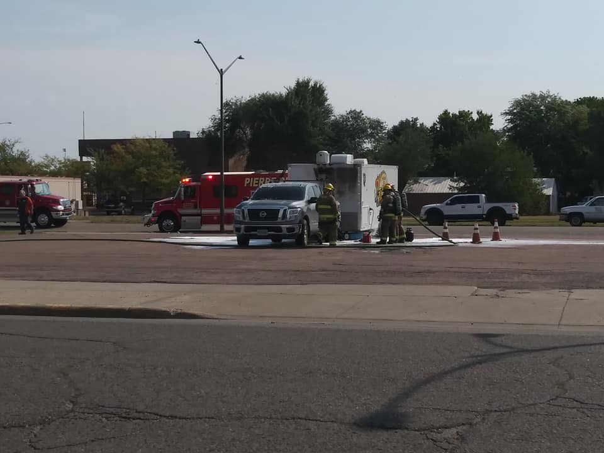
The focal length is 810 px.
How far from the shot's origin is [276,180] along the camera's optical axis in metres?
33.7

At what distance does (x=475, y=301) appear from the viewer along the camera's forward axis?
1225 cm

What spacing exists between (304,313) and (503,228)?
24.9 m

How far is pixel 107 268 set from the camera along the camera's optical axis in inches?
698

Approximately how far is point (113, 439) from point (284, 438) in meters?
1.24

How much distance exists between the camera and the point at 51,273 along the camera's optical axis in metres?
16.8

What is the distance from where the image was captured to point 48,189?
40688mm

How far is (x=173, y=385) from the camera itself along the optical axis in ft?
24.3

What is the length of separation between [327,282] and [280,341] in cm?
554

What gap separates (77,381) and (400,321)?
16.2 feet

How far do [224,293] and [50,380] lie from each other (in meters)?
5.82

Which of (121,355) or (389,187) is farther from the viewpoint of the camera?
(389,187)

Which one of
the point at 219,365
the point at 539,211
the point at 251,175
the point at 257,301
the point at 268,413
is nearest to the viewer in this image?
the point at 268,413

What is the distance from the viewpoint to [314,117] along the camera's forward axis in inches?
3012

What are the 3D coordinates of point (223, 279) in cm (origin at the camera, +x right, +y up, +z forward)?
(-152, -102, 1556)

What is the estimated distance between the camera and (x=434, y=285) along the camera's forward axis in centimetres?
1412

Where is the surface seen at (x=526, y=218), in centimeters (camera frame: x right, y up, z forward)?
(1543, 58, 5556)

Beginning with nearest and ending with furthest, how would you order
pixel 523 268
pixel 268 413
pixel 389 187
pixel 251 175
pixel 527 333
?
pixel 268 413
pixel 527 333
pixel 523 268
pixel 389 187
pixel 251 175

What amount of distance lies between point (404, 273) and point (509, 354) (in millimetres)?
7530

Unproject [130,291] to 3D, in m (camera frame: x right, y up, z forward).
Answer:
(-2.90, -1.10, 13.66)

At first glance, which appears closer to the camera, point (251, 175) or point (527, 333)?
point (527, 333)

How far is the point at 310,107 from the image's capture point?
250 feet
